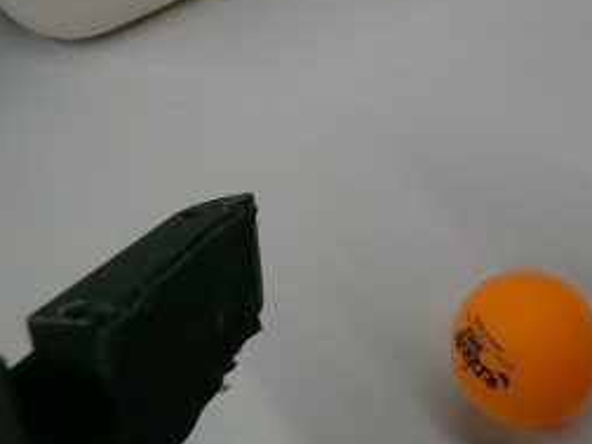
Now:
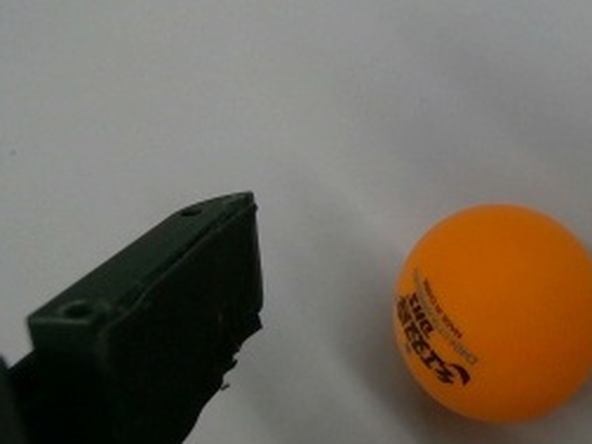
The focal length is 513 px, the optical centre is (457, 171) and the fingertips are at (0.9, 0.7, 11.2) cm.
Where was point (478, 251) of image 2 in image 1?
[512, 296]
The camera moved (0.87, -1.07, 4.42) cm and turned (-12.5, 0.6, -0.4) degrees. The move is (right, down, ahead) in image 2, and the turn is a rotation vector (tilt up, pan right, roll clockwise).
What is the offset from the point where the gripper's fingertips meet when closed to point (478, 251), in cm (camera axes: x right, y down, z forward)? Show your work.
In image 1: (512, 296)
Lens distortion: small
Corrected for the turn = (512, 296) rotated by (12.5, -0.6, 0.4) degrees = (505, 182)
Shift in y = 182 − 251 = -69 px
Pixels from centre = 182 − 171 = 11 px
Depth = (focal length × move down − pixels from centre × move ahead) ÷ shift = (513 × (-1.07) − 11 × 4.42) ÷ (-69) = (-548.91 − 48.62) ÷ (-69) = -597.53 ÷ (-69) = 8.7 cm
Right of the camera = (x − centre x) × depth ÷ focal length = (478 − 457) × 8.7 ÷ 513 = 0.4 cm
Down from the camera = (y − centre y) × depth ÷ focal length = (251 − 171) × 8.7 ÷ 513 = 1.4 cm
Offset = (right, down, depth) − fingertips = (0.4, 1.4, 8.7) − (0.9, 0.7, 11.2) = (-0.5, 0.7, -2.5) cm
Between the fingers? maybe
